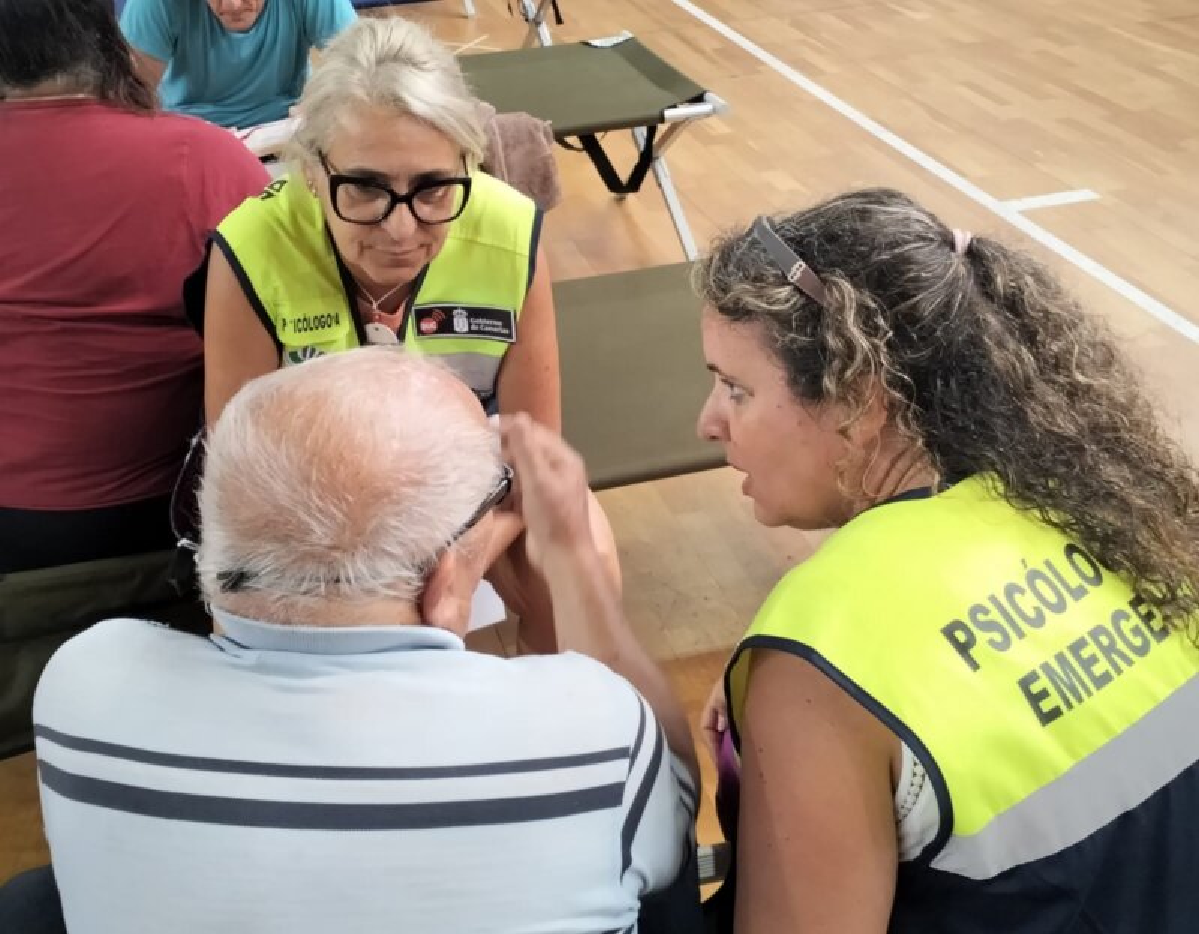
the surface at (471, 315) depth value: 1.96 meters.
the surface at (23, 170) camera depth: 1.84 meters.
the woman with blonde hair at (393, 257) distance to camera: 1.89 meters.
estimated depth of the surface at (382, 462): 1.31 meters.
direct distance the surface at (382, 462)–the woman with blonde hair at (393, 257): 0.62 meters.
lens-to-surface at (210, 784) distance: 1.25 meters.
